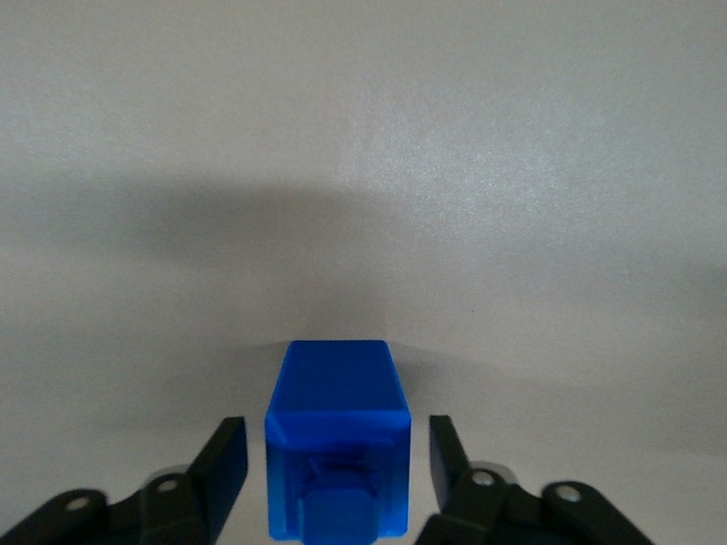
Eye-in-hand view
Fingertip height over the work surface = 4.6cm
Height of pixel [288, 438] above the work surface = 6.8cm
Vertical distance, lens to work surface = 19.1cm
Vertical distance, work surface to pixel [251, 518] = 0.0cm
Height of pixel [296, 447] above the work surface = 6.8cm
